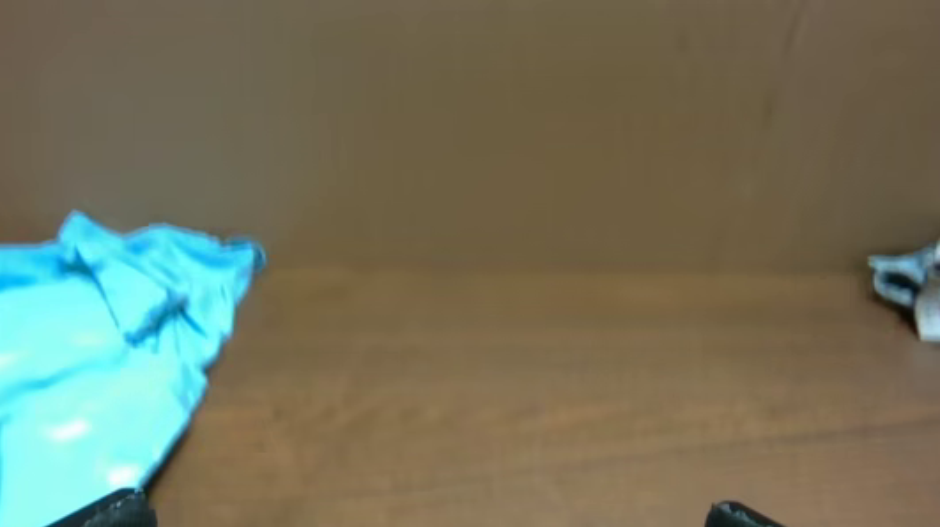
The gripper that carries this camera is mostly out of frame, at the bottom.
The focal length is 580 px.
- what is distance of the blue cloth located at [32, 395] to the camera
- 34.8 cm
- Operator question: is the blue cloth located at [32, 395] to the gripper's left in this view? Write 1 for yes and 0 for no.
- 1
